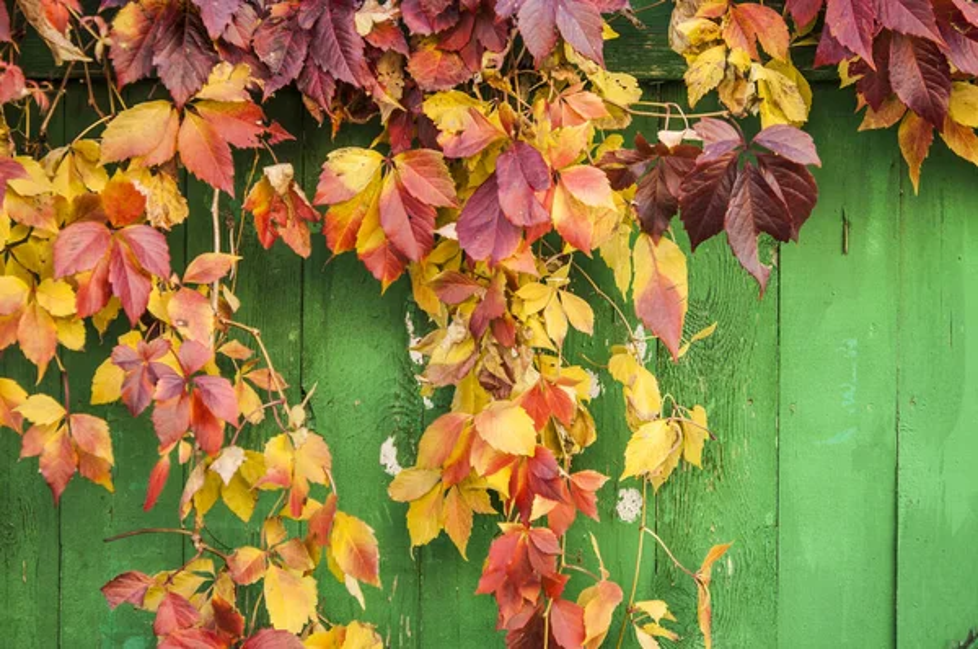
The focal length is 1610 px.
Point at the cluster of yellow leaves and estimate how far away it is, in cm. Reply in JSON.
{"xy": [656, 426], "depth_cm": 148.6}
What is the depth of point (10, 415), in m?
1.460
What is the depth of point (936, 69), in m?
1.442
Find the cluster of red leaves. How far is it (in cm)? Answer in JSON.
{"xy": [722, 186], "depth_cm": 134.8}
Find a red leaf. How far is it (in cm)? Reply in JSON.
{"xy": [755, 220], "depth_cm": 133.9}
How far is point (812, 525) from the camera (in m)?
1.591
